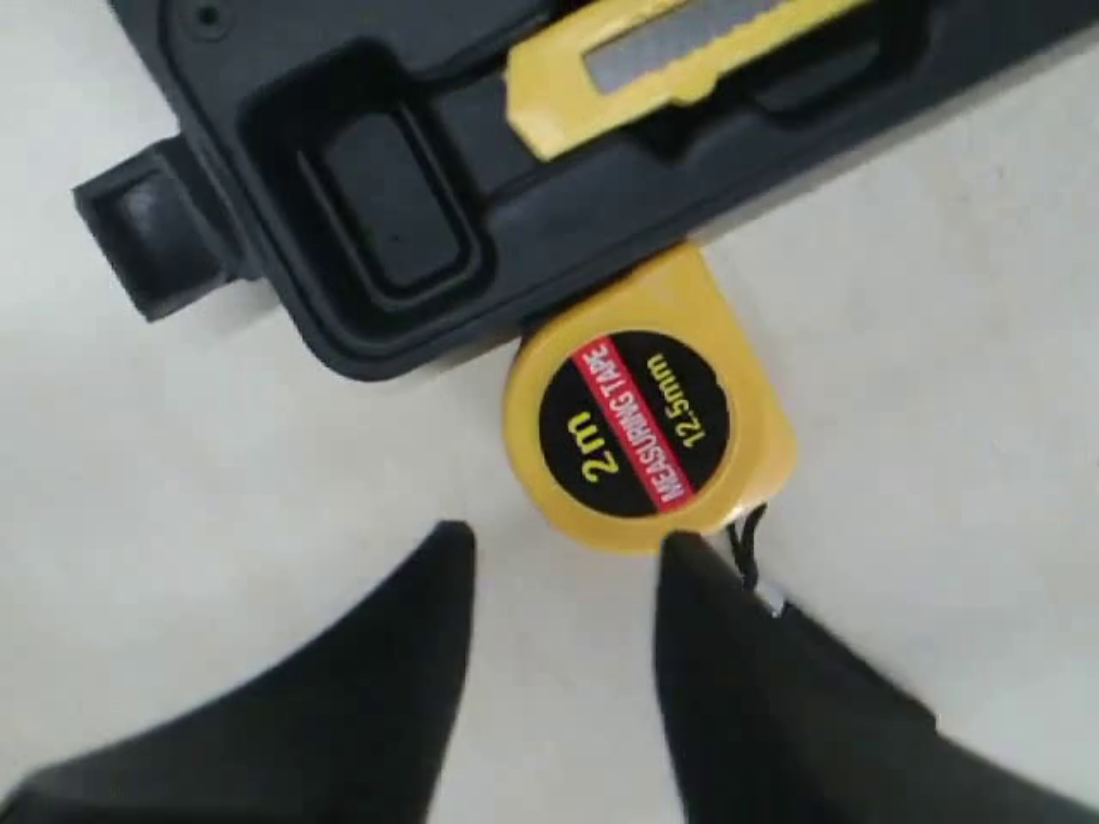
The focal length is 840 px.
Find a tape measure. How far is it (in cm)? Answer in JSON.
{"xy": [646, 430], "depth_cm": 17.8}
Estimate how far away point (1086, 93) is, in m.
0.18
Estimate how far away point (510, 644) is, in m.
0.21
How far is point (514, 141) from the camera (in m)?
0.17
